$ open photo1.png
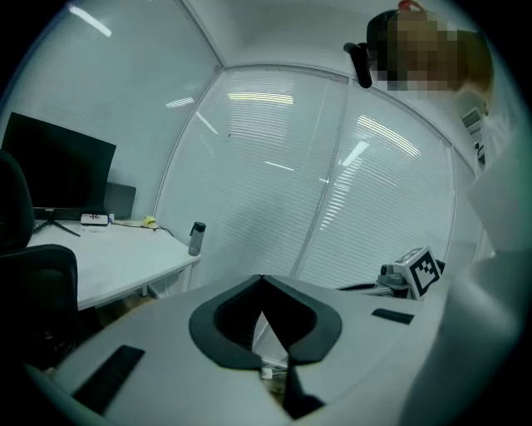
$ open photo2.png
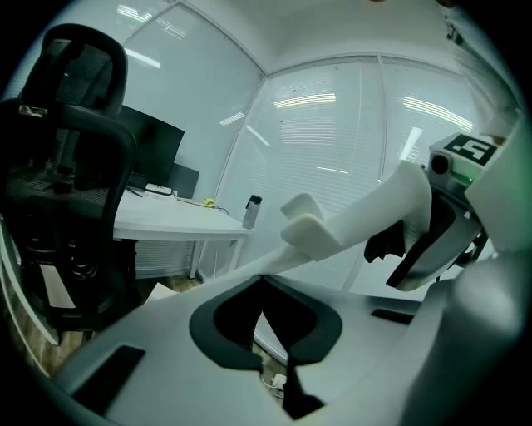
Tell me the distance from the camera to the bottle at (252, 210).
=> 74.3 cm
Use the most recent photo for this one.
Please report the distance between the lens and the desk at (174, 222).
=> 43.8 cm
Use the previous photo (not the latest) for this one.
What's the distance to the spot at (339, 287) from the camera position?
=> 62.0 cm
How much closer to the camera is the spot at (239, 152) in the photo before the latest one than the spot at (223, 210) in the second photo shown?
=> 28.8 cm
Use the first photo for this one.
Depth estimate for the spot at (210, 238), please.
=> 79.3 cm
